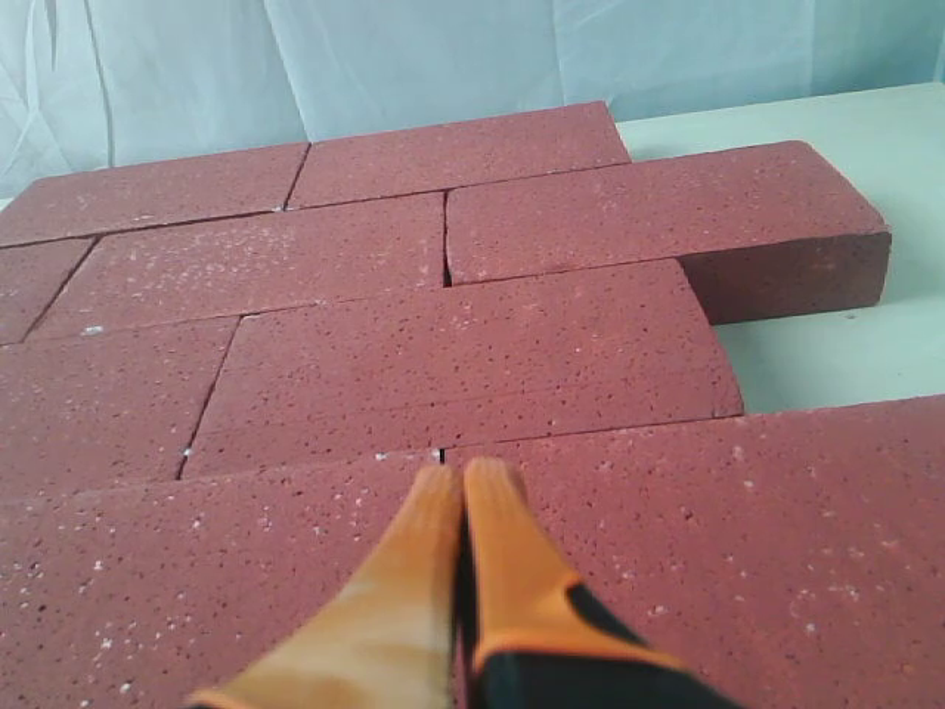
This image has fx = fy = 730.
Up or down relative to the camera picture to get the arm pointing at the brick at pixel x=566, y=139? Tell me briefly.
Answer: Looks like up.
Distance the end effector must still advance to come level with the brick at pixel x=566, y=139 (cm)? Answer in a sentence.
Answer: That'd be 43.8 cm.
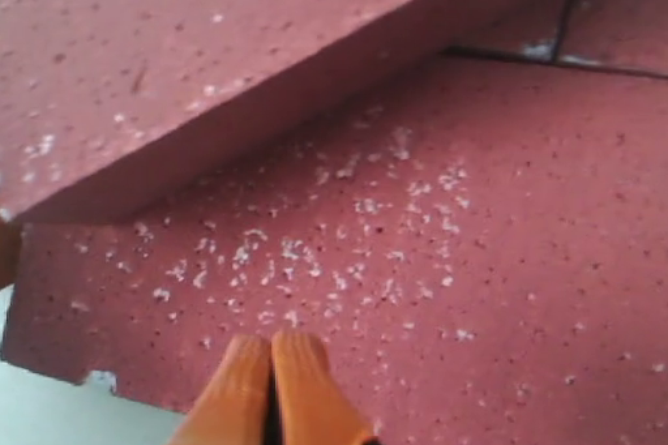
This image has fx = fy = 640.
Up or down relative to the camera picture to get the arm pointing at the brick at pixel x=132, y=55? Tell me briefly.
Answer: Looks like up.
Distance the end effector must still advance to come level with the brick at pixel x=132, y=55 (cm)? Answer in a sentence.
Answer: That'd be 5.7 cm.
